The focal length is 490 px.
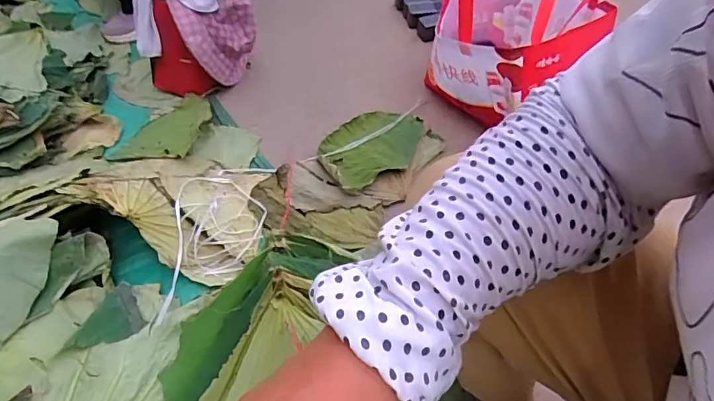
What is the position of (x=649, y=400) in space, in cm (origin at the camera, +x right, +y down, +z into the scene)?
(22.9, 15.7, 39.5)

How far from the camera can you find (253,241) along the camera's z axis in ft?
3.122

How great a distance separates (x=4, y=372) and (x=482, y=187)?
708mm

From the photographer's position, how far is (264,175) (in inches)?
43.44

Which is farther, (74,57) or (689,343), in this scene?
(74,57)

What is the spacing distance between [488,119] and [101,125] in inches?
40.13

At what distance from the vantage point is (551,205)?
296 mm

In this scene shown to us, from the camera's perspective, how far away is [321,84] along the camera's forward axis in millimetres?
1530

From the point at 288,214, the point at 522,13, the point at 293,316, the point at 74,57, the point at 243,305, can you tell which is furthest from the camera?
the point at 74,57

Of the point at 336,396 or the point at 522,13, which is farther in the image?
the point at 522,13

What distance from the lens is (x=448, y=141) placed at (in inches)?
45.80

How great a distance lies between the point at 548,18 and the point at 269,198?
754 millimetres

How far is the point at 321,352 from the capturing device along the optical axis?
0.252 m

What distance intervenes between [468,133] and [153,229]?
0.755 meters

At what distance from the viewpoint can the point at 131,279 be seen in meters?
0.953

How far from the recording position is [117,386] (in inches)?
28.46

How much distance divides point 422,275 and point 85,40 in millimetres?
1675

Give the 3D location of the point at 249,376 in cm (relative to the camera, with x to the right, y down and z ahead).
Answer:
(-12.6, 20.6, 56.2)

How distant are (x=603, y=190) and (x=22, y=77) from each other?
1.428 meters

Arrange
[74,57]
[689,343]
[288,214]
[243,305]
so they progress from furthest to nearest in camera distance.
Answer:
[74,57], [288,214], [243,305], [689,343]

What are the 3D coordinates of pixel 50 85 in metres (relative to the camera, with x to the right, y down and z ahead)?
(-0.849, -0.319, 1.301)

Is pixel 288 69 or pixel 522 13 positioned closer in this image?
pixel 522 13

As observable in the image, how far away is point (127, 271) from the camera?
0.949 meters
